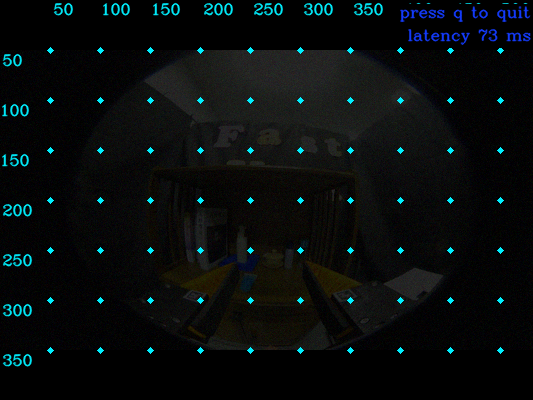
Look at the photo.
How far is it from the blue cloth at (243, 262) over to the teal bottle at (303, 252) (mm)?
approximately 253 millimetres

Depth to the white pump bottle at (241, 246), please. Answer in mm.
approximately 521 millimetres

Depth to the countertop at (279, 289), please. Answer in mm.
approximately 349 millimetres

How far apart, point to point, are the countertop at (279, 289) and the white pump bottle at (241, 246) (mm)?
approximately 250 millimetres

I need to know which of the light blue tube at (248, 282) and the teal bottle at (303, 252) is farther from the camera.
the teal bottle

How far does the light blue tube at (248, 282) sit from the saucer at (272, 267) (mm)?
approximately 157 millimetres

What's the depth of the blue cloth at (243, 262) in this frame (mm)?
approximately 509 millimetres

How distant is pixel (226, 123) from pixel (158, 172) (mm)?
approximately 1252 millimetres

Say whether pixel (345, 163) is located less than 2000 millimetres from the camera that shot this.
yes

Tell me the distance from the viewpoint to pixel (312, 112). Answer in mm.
approximately 1911 millimetres

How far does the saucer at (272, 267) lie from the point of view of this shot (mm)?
approximately 492 millimetres

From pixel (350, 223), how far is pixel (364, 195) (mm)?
approximately 1004 millimetres

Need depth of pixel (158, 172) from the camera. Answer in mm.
approximately 289 millimetres

